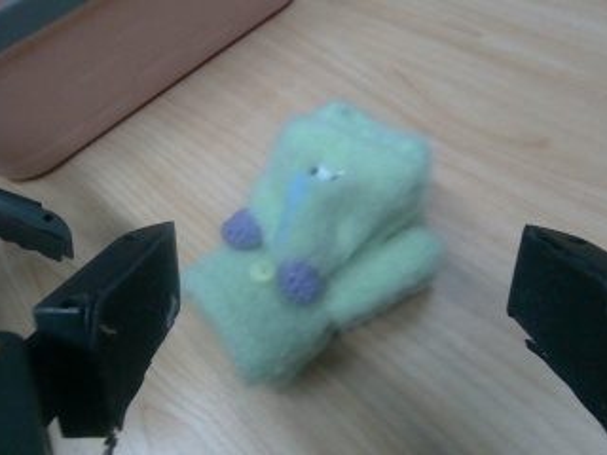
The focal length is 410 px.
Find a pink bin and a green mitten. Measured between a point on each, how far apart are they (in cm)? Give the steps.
Pink bin: at (31, 71), depth ≈ 20.3 cm
Green mitten: at (329, 251), depth ≈ 15.4 cm
Offset in the image plane ≈ 16.9 cm
Depth offset = 20.3 − 15.4 = 4.9 cm
Straight-line distance = √(offset in the image plane² + depth offset²) = √(16.9² + 4.9²) = 17.6 cm
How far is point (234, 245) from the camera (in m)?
0.165
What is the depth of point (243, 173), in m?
0.228
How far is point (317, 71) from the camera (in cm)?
26.2
